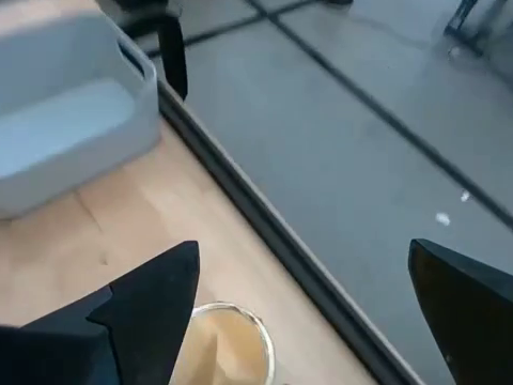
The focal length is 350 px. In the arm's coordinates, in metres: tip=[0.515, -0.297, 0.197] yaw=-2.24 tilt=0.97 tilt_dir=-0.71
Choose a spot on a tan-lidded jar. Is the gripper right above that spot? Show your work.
Tan-lidded jar: at (229, 341)
Spot straight below the gripper: (268, 360)
Error right in the picture ≈ -0.027 m
Error up in the picture ≈ -0.008 m, after correcting for the viewing angle (in raw pixels, the point is above the landing spot)
Picture right, in the arm's axes = (cos(yaw), sin(yaw)) = (cos(-2.24), sin(-2.24)) = (-0.620, -0.784)
Picture up, in the arm's axes = (-sin(yaw), cos(yaw)) = (0.784, -0.620)
Move = error right × picture right + error up × picture up = -0.027 × (-0.620, -0.784) + (-0.008) × (0.784, -0.620) = (0.010, 0.026) m
Goal = tip + move = (0.515, -0.297) + (0.010, 0.026) = (0.525, -0.271) m
Distance to move = √(0.010² + 0.026²) = 0.028 m
Lined up (within 0.02 m)? 0.028 ≥ 0.02, so no
